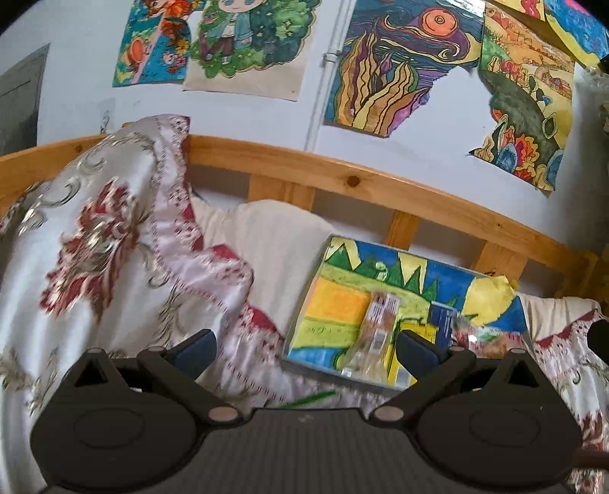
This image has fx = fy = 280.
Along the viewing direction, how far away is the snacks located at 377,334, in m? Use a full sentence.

The image puts the snacks located at 377,334 at a depth of 0.316 m.

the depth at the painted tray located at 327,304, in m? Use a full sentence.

The estimated depth of the painted tray located at 327,304 from the camera is 0.392 m.

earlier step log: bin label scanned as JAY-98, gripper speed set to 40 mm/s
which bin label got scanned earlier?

JAY-98

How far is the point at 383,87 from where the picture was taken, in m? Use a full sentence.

From where the picture was taken, the point at 383,87 is about 0.428 m away.

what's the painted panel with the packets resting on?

a shiny patterned fabric cover

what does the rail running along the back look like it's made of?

wood

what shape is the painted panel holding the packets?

It's a flat rectangle.

